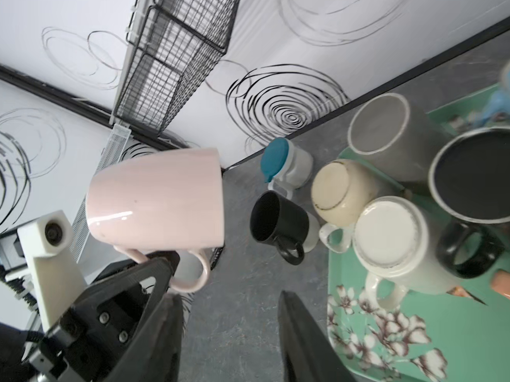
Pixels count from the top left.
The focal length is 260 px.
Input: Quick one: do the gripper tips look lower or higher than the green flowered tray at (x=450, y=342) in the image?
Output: Higher.
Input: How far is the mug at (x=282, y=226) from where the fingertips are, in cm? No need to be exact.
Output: 34 centimeters.
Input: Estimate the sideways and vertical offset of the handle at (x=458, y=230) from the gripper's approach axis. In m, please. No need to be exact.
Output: 0.20 meters to the right, then 0.06 meters down.
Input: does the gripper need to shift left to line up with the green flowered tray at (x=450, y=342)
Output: No.
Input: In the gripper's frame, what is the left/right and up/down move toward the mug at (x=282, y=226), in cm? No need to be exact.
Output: 9 centimeters to the right, then 20 centimeters down.
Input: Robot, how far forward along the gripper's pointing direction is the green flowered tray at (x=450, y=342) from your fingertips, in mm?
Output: 91 millimeters.
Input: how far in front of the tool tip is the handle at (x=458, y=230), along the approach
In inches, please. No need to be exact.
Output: 4 inches.
